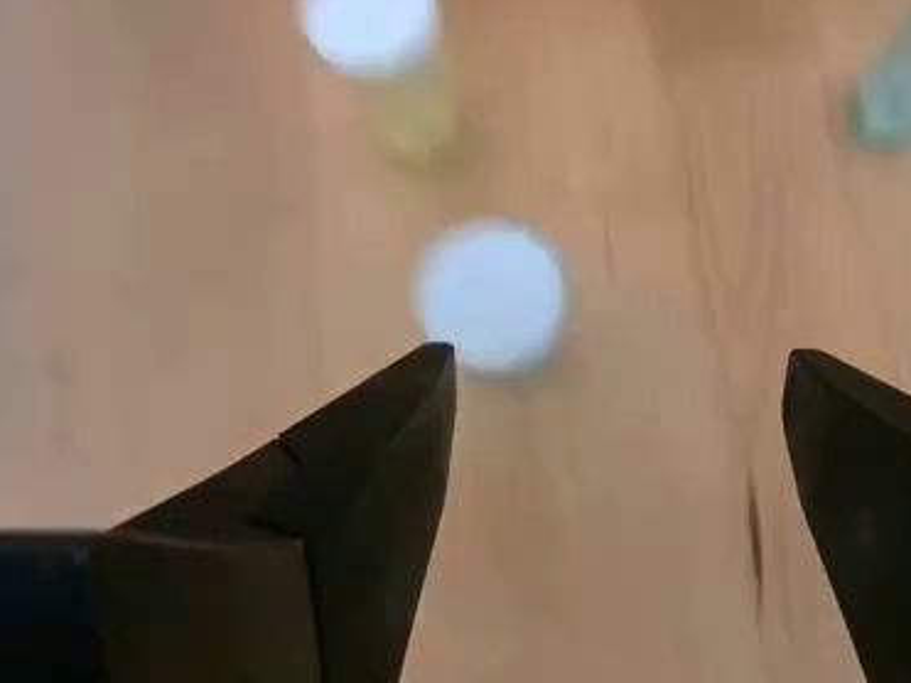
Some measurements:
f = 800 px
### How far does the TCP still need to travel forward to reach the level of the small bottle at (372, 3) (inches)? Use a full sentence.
The axial distance from the jaws to the small bottle at (372, 3) is 2.4 inches.

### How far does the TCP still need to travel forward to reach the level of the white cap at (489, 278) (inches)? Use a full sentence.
The axial distance from the jaws to the white cap at (489, 278) is 1.2 inches.

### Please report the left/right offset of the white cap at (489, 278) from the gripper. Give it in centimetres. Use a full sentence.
The sideways correction needed to align the end effector with the white cap at (489, 278) is 2.1 centimetres left.

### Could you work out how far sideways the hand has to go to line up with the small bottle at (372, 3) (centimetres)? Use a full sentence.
The lateral move that lines the hand up with the small bottle at (372, 3) is 4.4 centimetres left.

